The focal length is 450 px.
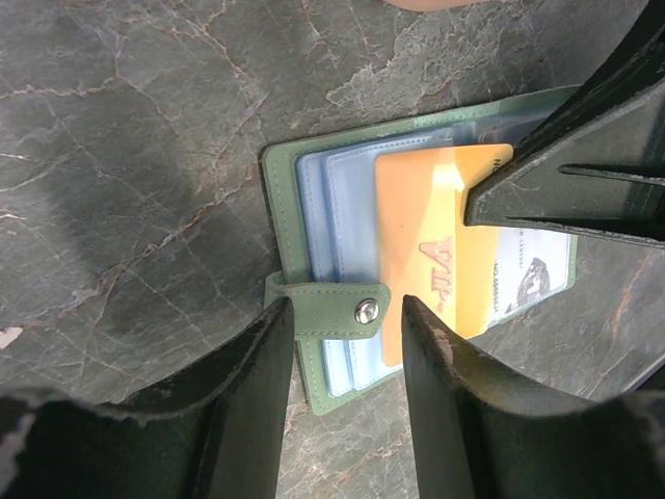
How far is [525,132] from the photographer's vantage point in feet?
0.624

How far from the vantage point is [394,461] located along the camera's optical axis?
210mm

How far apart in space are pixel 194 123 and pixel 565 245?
0.600 feet

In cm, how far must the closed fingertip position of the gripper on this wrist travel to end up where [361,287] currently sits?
1.1

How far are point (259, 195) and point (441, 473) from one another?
9.4 cm

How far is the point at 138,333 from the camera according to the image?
135 millimetres

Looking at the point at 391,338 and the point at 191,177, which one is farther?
the point at 391,338

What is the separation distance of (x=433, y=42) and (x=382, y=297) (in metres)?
0.094

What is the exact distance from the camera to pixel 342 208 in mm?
151

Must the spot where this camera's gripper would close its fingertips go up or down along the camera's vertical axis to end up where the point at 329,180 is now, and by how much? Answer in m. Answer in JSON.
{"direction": "up", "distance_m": 0.041}

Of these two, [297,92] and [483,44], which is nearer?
[297,92]

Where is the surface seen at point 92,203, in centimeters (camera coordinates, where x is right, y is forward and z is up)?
(-6.3, 12.0, 1.2)

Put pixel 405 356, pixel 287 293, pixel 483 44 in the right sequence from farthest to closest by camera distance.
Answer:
1. pixel 483 44
2. pixel 287 293
3. pixel 405 356

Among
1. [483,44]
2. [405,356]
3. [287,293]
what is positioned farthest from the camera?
[483,44]

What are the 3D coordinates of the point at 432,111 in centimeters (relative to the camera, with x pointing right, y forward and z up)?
(3.8, 16.8, 5.2)

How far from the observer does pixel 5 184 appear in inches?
4.32

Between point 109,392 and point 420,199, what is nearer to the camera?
point 109,392

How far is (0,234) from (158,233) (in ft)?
0.119

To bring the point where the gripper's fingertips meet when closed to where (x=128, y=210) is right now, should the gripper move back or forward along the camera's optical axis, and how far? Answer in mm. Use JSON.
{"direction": "back", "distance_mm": 24}

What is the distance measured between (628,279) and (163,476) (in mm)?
312

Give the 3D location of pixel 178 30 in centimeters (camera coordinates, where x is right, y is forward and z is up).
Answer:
(-4.0, 11.9, 5.7)

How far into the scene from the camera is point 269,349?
10.3cm

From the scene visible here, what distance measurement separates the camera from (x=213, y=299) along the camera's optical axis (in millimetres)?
144

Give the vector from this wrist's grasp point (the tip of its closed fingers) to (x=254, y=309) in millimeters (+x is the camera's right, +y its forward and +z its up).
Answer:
(-31, 3, -1)

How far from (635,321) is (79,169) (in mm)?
343

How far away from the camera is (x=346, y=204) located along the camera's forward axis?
0.152 metres

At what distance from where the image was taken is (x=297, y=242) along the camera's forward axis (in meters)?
0.152
